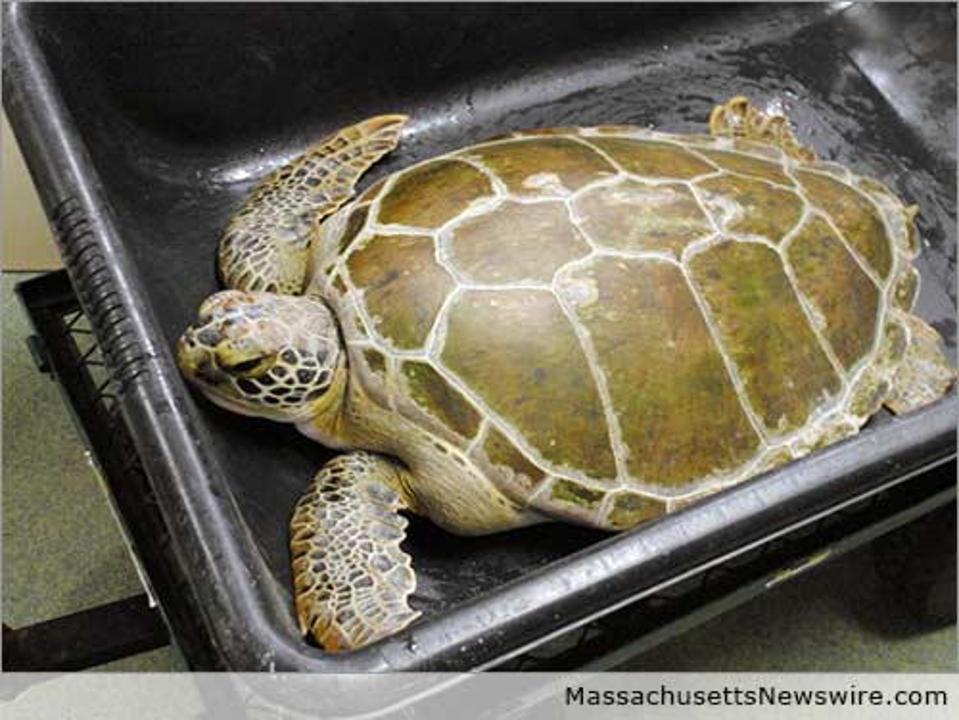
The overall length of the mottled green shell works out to 0.56m.
